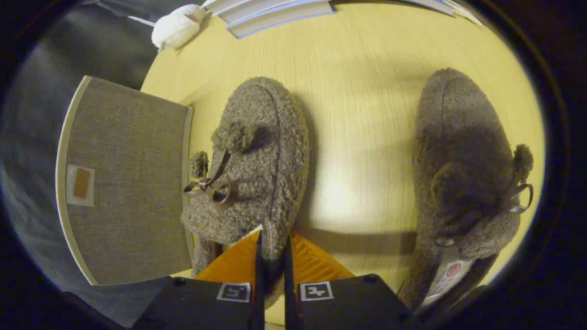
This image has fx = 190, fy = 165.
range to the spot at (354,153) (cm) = 16.0
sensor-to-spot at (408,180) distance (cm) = 14.1
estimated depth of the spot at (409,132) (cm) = 14.4
